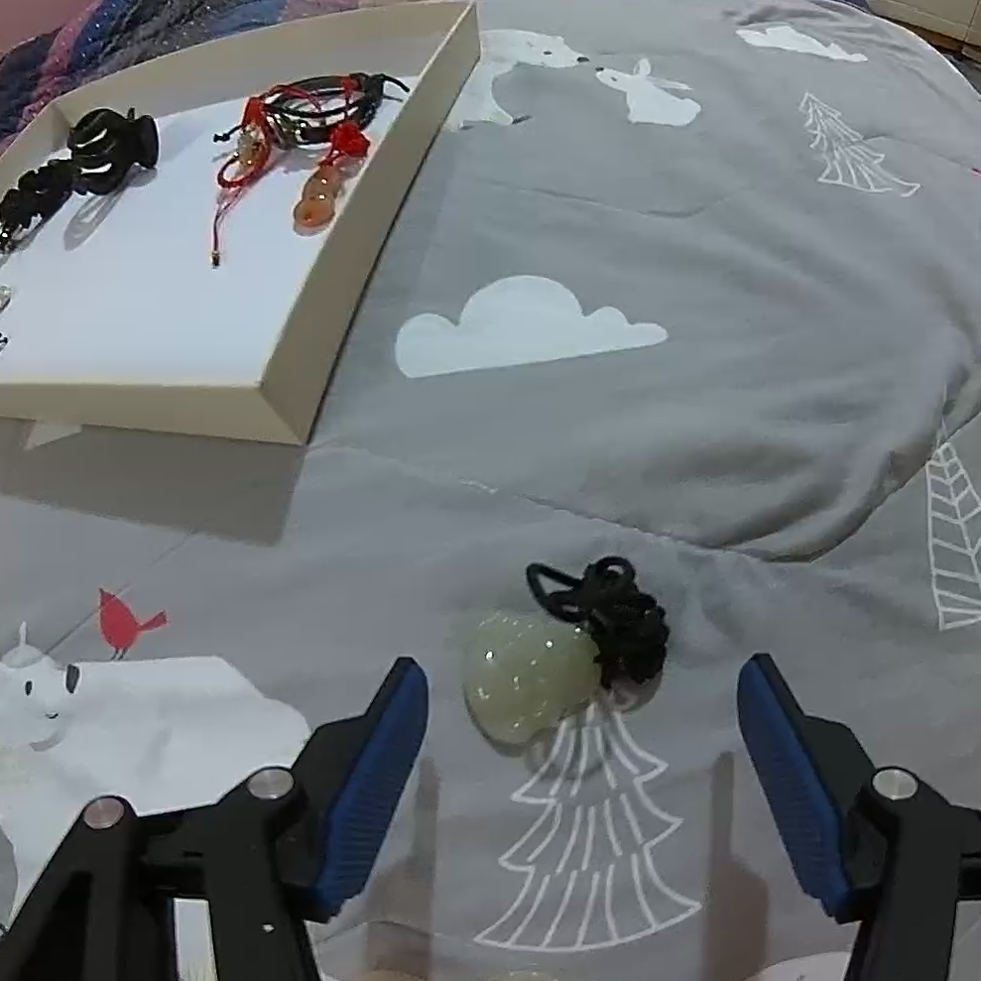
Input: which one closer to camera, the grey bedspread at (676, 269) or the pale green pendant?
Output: the pale green pendant
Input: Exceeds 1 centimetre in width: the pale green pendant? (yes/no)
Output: yes
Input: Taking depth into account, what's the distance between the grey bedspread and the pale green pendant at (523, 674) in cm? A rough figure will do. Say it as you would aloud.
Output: fourteen centimetres
